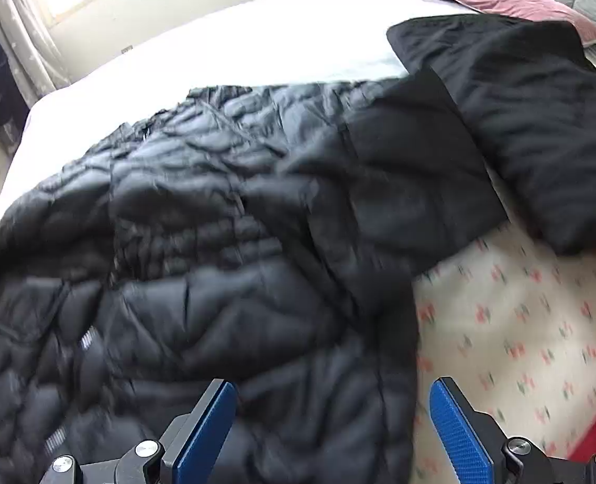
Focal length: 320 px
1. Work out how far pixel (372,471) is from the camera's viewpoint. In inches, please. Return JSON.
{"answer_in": 5.9}
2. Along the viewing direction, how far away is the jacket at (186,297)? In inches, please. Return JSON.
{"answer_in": 9.3}
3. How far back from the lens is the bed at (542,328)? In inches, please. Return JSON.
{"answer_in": 7.7}
